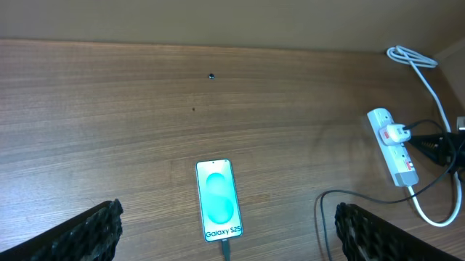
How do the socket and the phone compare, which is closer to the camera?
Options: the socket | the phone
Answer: the phone
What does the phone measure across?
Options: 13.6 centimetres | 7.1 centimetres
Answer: 7.1 centimetres
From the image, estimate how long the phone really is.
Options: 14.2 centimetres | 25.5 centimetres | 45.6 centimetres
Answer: 14.2 centimetres
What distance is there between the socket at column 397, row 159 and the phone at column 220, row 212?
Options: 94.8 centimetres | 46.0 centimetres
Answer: 46.0 centimetres
